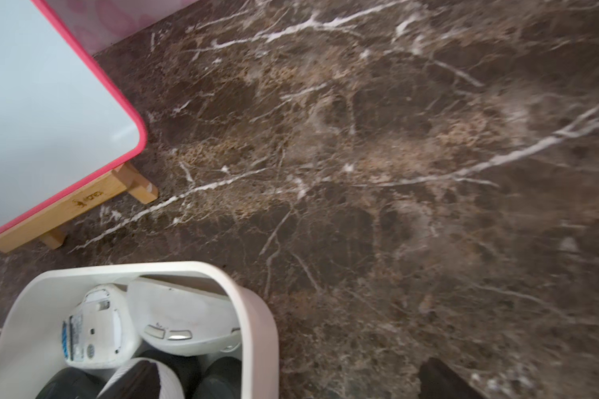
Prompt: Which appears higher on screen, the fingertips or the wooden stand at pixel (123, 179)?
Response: The wooden stand at pixel (123, 179)

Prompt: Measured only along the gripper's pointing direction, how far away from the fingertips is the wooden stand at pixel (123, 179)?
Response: Approx. 17.9 cm

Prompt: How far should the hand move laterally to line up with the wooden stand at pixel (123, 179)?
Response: 15.3 cm to the left

